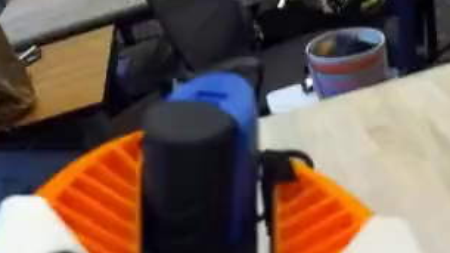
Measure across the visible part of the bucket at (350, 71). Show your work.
Real size ≈ 14.5 cm
Edge pixels: (310, 68), (386, 49)
Size in the image = √((386 − 310)² + (68 − 49)²) = 78 px
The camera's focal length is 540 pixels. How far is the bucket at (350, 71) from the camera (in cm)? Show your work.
Depth = focal length × real size / size in the image = 540 × 14.5 / 78 = 100.4 cm
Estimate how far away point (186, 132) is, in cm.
17.1
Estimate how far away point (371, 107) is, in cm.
85.9
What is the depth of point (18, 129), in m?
1.439
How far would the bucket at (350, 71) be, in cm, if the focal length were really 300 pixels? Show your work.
Depth = focal length × real size / size in the image = 300 × 14.5 / 78 = 55.8 cm
